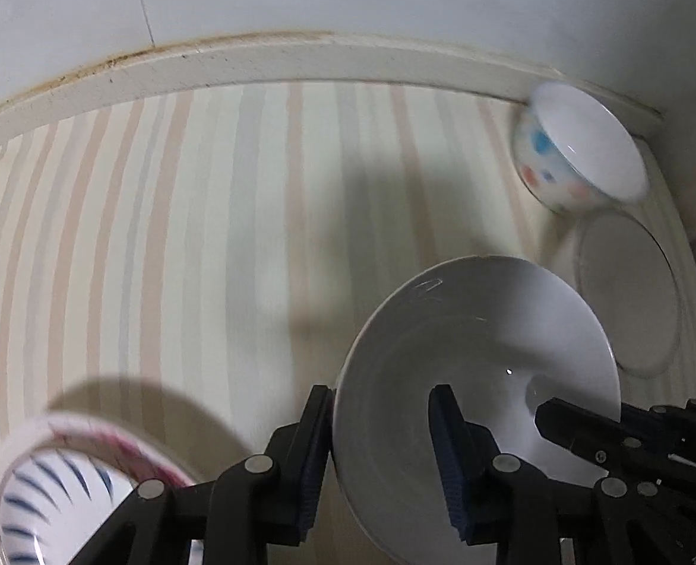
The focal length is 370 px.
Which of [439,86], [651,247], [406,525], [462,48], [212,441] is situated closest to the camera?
[406,525]

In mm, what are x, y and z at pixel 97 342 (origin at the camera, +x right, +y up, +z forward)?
(-179, -40, 210)

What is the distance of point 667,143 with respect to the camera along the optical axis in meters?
0.332

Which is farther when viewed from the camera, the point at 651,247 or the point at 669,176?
the point at 669,176

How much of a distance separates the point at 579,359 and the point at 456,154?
0.726 ft

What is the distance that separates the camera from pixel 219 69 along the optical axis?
0.270 metres

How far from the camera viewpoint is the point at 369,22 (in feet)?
0.823

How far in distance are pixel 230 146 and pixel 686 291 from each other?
0.507 m

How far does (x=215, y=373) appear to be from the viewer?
216mm

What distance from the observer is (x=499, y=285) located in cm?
13.1

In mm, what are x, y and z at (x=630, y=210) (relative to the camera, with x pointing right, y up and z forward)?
(313, 86, 310)

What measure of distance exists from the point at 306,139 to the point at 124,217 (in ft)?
0.518

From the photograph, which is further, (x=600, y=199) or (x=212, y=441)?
(x=600, y=199)

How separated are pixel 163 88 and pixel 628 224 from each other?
1.398 feet

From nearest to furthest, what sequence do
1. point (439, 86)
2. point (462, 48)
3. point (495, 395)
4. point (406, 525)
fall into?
point (406, 525) → point (495, 395) → point (462, 48) → point (439, 86)

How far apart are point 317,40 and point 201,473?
0.343 m

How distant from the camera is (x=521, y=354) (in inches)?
5.35

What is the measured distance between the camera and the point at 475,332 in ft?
0.449

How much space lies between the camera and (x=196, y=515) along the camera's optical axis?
0.062 m

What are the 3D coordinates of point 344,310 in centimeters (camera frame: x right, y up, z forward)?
(-0.2, -1.8, 23.8)

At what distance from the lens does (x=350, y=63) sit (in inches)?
11.24

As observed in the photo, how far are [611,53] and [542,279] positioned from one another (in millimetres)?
337

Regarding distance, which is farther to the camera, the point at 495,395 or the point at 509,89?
the point at 509,89
